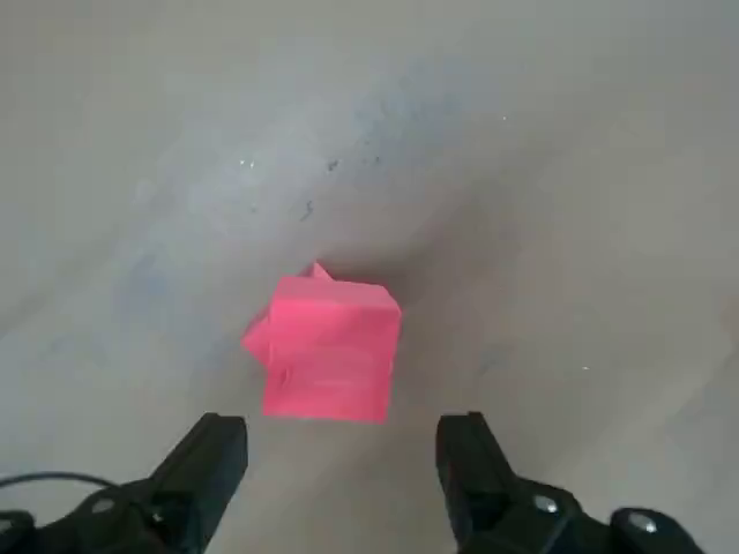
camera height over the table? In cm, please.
The camera is at 32.6 centimeters.
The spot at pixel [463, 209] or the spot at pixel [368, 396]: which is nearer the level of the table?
It's the spot at pixel [463, 209].
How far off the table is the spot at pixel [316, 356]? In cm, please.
Its height is 11.9 centimeters.
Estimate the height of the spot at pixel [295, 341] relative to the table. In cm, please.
Its height is 11.9 centimeters.
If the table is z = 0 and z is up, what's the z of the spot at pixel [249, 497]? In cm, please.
Its height is 0.0 centimeters.
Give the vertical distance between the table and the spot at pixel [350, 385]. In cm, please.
It's 11.9 centimeters up.
